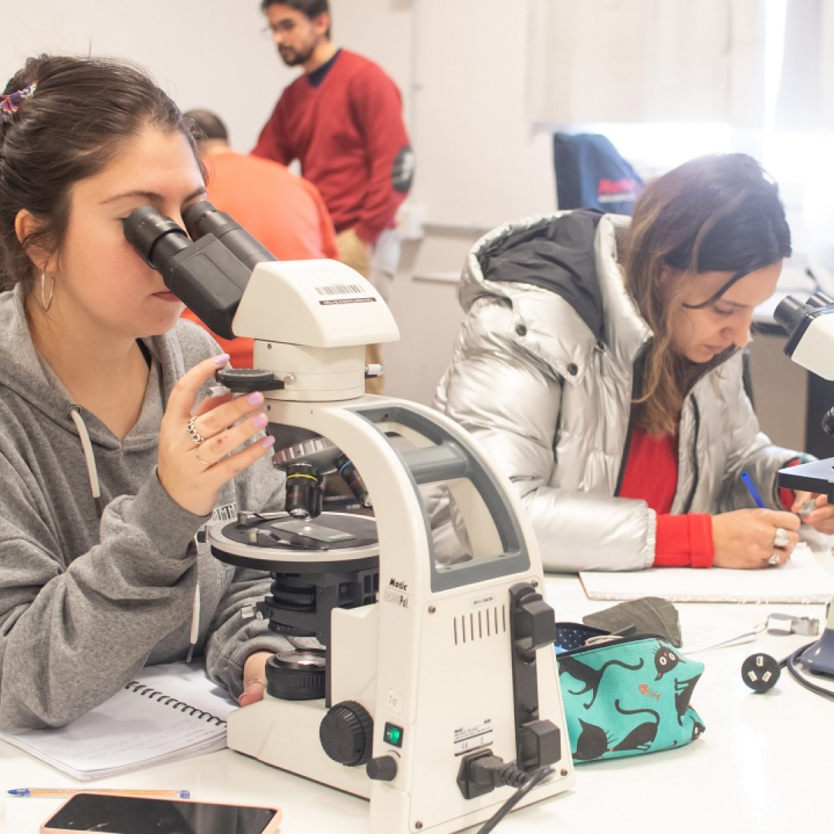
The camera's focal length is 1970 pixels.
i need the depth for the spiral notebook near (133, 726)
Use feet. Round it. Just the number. 5
